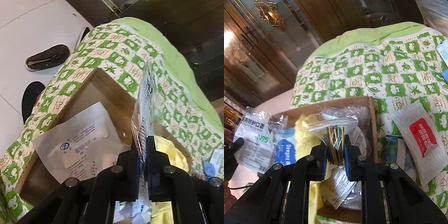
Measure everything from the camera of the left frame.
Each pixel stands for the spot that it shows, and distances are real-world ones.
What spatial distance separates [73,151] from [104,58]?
213mm

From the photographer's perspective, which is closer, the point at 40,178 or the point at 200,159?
the point at 40,178

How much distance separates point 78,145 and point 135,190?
105mm

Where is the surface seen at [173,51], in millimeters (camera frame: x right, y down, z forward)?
(222, -226, 488)

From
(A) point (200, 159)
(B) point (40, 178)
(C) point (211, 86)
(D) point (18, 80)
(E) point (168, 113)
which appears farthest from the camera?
(C) point (211, 86)

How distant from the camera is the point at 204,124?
0.46 m

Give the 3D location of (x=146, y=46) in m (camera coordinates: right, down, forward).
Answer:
(0.086, -0.176, 0.367)

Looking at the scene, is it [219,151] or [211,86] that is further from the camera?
[211,86]

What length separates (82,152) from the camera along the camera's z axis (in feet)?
0.54

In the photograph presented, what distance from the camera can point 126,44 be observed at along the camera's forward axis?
1.103 ft

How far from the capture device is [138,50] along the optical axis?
1.126 ft

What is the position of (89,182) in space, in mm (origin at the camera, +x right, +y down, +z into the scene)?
(-14, 39, 77)

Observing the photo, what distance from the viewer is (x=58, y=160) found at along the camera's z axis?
0.480ft

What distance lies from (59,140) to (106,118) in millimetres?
75

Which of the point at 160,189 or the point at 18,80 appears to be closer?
the point at 160,189

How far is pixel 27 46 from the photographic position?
0.57m

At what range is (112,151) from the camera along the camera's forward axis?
185mm

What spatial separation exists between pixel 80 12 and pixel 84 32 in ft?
0.74

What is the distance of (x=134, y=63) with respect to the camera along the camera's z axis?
1.051 ft

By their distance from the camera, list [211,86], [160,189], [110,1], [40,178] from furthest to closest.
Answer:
[211,86]
[110,1]
[40,178]
[160,189]

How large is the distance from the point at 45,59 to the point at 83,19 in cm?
47.7

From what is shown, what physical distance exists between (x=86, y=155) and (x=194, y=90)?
1.571ft

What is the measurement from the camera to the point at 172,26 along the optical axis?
0.76 m
